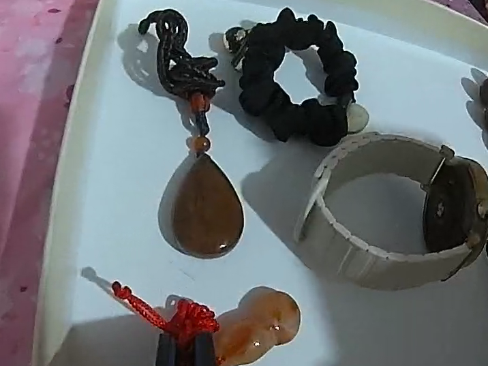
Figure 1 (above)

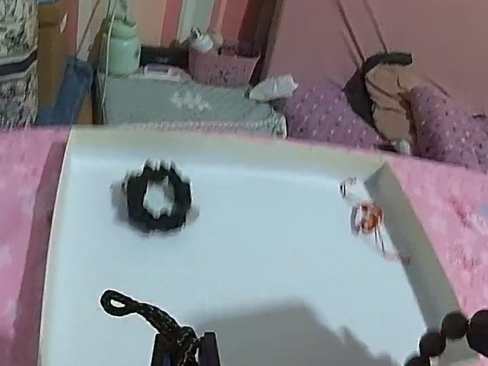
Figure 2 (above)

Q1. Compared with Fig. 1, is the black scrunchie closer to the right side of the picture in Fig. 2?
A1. No

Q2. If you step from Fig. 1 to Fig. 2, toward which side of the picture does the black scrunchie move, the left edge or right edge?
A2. Left edge

